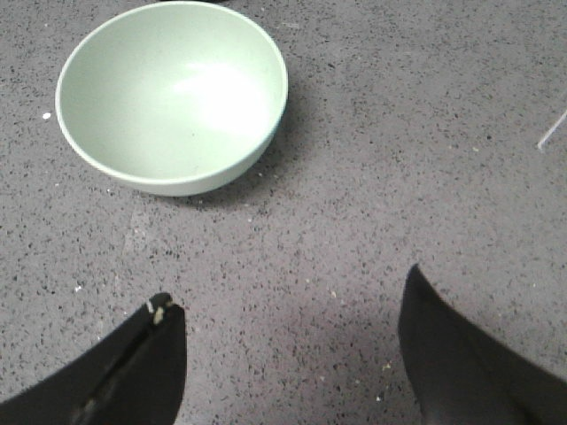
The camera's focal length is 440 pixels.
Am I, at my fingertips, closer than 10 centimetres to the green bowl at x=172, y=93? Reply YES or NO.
NO
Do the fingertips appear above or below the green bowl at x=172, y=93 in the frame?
below
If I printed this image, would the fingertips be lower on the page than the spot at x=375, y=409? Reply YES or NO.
NO
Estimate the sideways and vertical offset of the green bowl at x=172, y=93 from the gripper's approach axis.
8.3 centimetres to the left and 3.3 centimetres up
